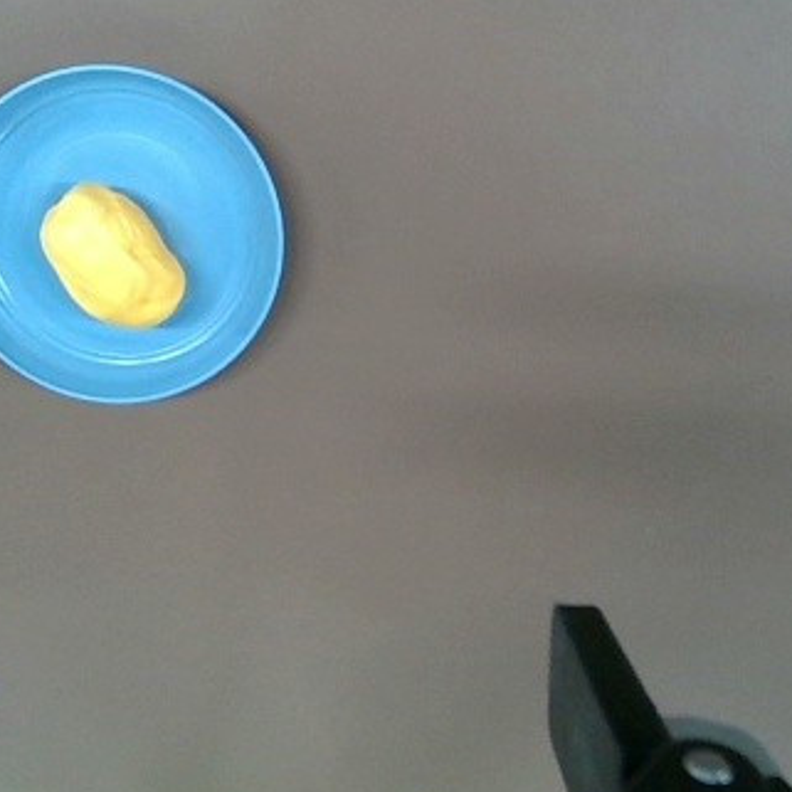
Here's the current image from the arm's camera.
Horizontal side of the blue plate at x=129, y=129 where the fingertips appear: right
From the jaws, the yellow potato at x=102, y=245 is off to the left as seen in the photo.
